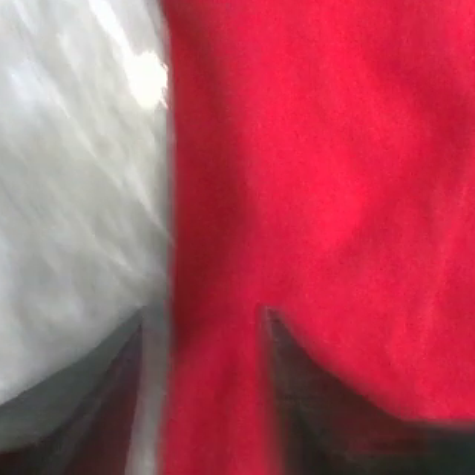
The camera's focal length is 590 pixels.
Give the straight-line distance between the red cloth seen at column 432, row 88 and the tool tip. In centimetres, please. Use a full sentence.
The straight-line distance between the gripper tips and the red cloth seen at column 432, row 88 is 9.5 centimetres.

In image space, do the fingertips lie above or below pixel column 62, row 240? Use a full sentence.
In the photo, the fingertips are below pixel column 62, row 240.

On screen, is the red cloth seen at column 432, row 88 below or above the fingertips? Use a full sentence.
In the photo, the red cloth seen at column 432, row 88 is above the fingertips.

